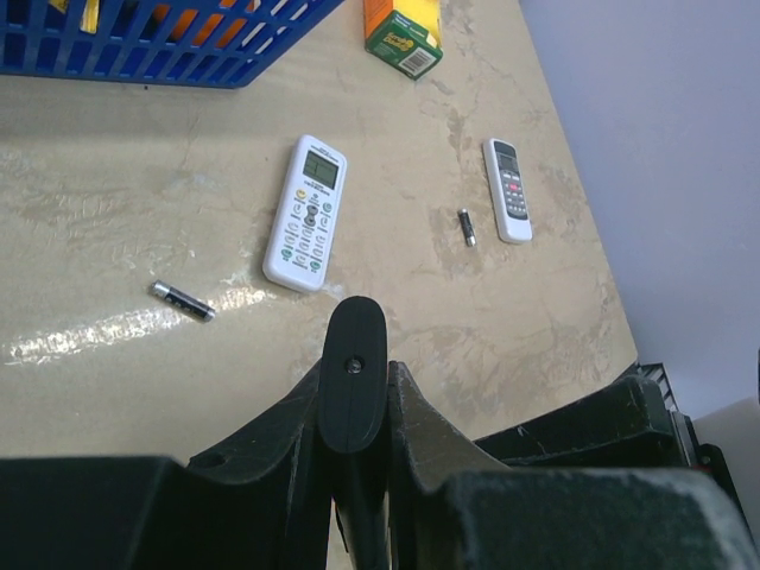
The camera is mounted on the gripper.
Question: A pointer held at the remote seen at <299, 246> should indicate the battery seen at <159, 290>. Which way in the image does it aim horizontally, right or left?
Answer: left

Question: Would nudging the camera rightward bring the battery seen at <159, 290> closer to the middle of the view?
Answer: no

